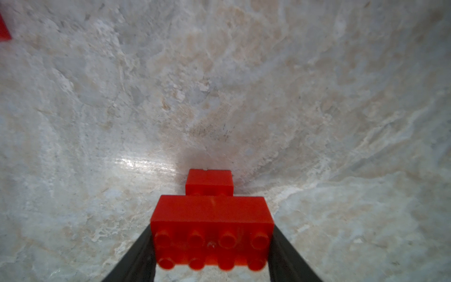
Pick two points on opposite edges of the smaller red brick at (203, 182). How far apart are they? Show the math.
Real size ≈ 3.1 cm
Endpoints: (186, 182), (233, 183)
Size in pixels = √((233 - 186)² + (183 - 182)²) = 47 px
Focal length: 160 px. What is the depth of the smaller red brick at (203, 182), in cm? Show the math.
Distance from the camera = focal length · real size / size in pixels = 160 · 3.1 / 47 = 10.6 cm
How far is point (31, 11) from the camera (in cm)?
8.9
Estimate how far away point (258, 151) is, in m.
0.12
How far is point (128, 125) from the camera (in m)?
0.11
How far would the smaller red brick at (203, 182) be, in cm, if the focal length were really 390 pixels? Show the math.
Distance from the camera = focal length · real size / size in pixels = 390 · 3.1 / 47 = 25.7 cm
